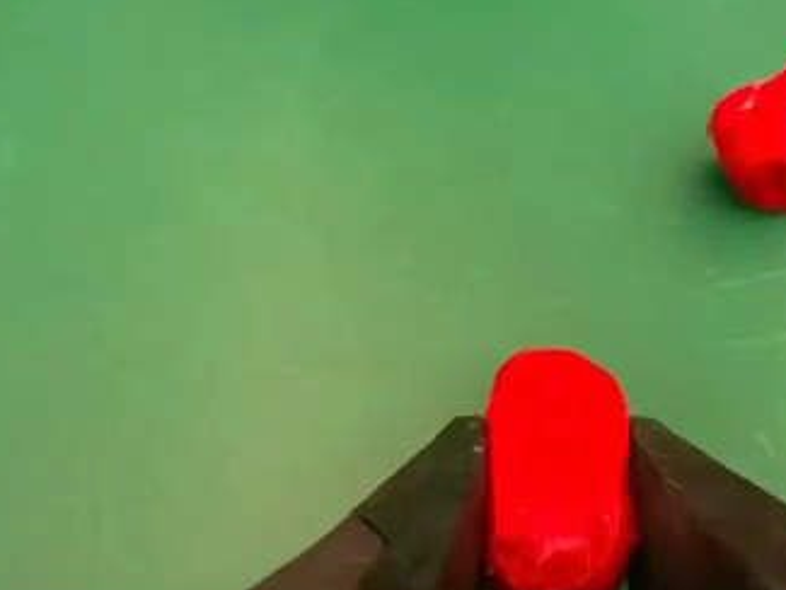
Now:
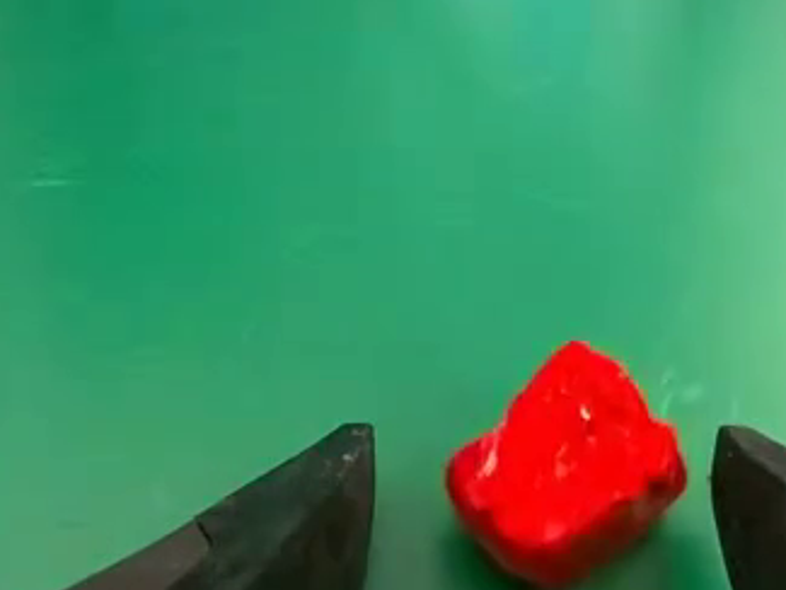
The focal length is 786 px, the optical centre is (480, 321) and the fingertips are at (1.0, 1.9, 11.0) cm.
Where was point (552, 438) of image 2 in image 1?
out of view
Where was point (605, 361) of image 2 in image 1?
out of view
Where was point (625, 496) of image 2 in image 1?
out of view
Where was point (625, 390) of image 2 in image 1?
out of view
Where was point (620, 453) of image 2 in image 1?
out of view
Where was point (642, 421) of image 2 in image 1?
out of view
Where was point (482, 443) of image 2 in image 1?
[745, 92]
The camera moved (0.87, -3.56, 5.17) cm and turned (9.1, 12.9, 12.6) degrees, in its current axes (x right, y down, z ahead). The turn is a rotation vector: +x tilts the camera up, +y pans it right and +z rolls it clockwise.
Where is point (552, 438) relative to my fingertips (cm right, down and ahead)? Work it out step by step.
Same point in image 1: out of view, so can't triangulate
Estimated depth ≈ 10.3 cm
Right of the camera = (x − centre x) × depth / focal length = (552 − 480) × 10.3 / 786 = 0.9 cm
Down from the camera = (y − centre y) × depth / focal length = (438 − 321) × 10.3 / 786 = 1.5 cm
From the fingertips = (right, down, depth) − fingertips = (0.9, 1.5, 10.3) − (1.0, 1.9, 11.0) = (-0.1, -0.4, -0.7) cm
Between the fingers? yes
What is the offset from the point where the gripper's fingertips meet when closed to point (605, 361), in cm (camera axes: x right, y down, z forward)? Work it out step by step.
Same point in image 1: out of view, so can't triangulate
Estimated depth ≈ 11.1 cm
Right of the camera = (x − centre x) × depth / focal length = (605 − 480) × 11.1 / 786 = 1.8 cm
Down from the camera = (y − centre y) × depth / focal length = (361 − 321) × 11.1 / 786 = 0.6 cm
From the fingertips = (right, down, depth) − fingertips = (1.8, 0.6, 11.1) − (1.0, 1.9, 11.0) = (0.8, -1.3, 0.1) cm
Between the fingers? maybe
